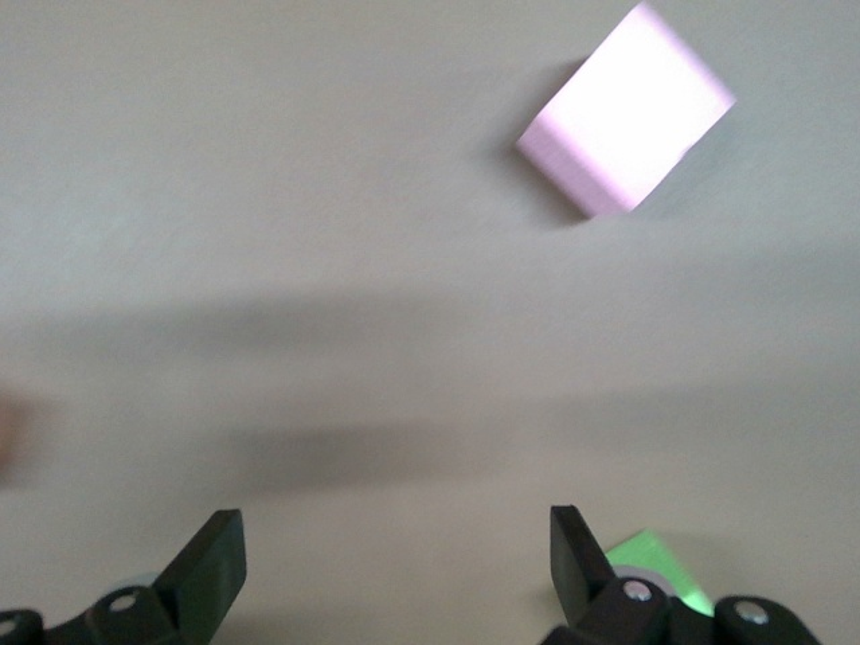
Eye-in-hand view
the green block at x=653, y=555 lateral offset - 139 millimetres right
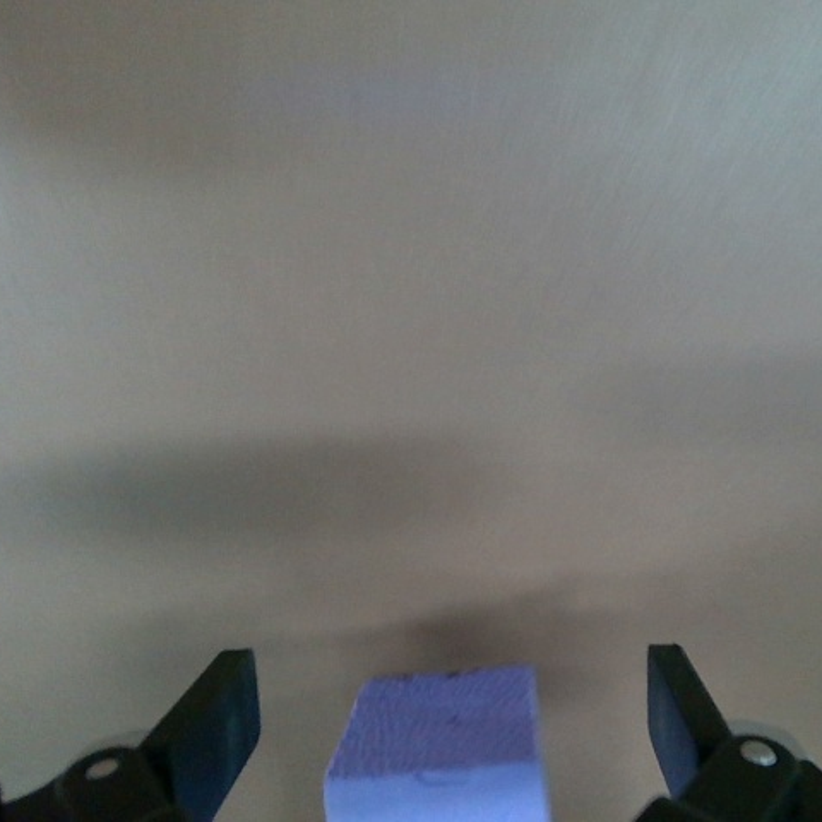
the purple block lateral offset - 4 millimetres left
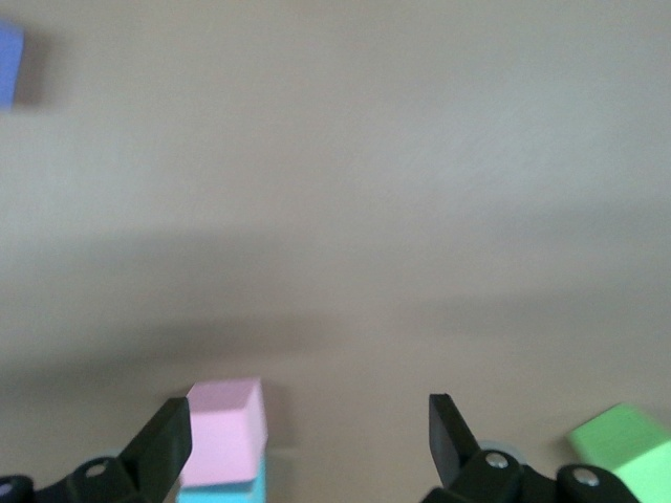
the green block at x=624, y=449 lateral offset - 265 millimetres right
